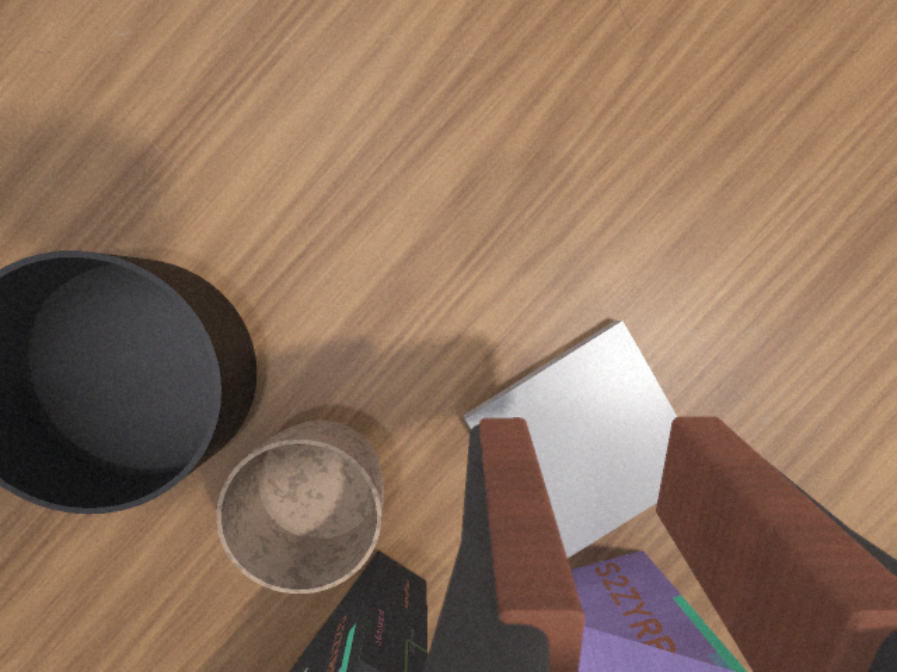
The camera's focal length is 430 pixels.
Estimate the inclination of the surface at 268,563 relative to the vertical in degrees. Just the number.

2

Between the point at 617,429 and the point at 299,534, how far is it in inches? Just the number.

4.1

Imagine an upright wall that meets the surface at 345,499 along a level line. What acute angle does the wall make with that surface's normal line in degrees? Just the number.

0

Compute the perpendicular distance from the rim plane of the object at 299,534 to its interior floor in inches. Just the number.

0.8

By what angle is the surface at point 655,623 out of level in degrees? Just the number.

90

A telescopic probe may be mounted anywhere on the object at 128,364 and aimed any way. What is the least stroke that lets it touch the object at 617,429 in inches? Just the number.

2.5

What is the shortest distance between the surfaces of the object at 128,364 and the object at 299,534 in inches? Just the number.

0.3

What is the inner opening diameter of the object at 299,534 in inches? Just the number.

1.6

